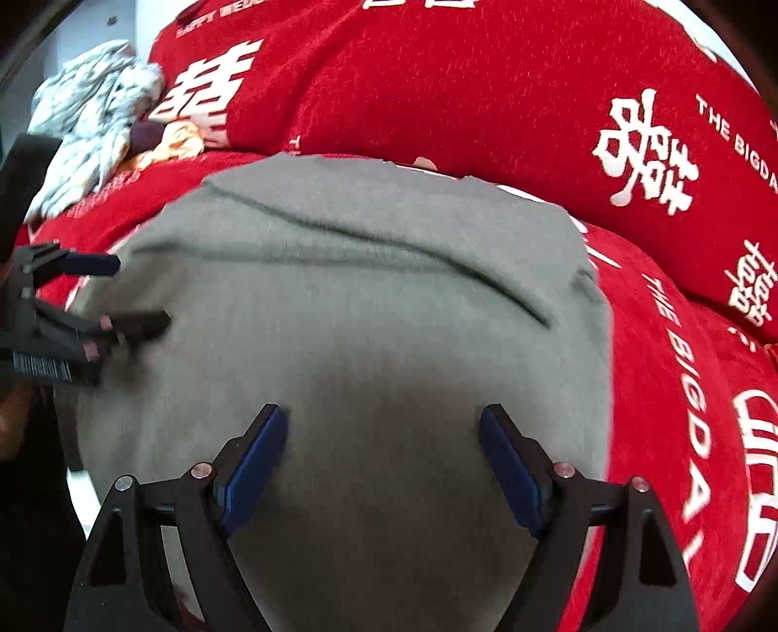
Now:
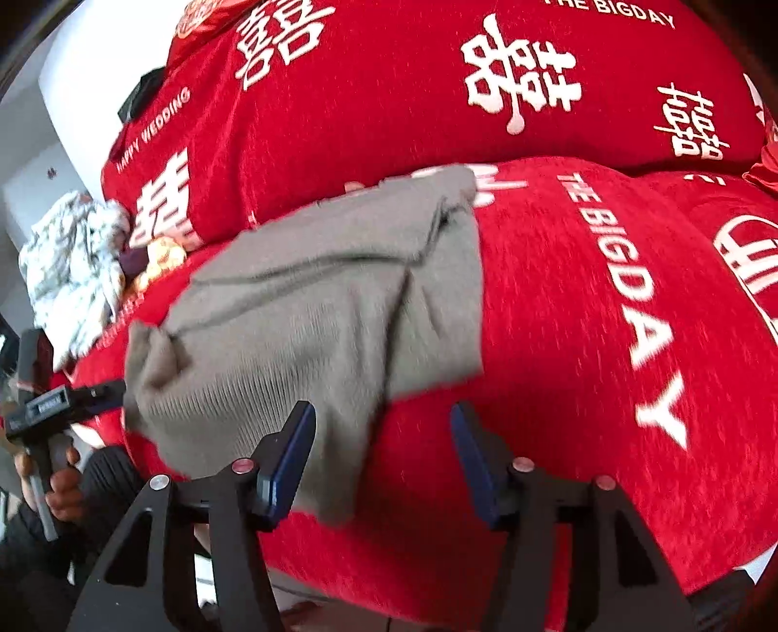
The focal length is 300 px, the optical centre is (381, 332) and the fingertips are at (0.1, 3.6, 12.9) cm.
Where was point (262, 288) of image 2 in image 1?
[315, 241]
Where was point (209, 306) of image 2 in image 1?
[221, 226]
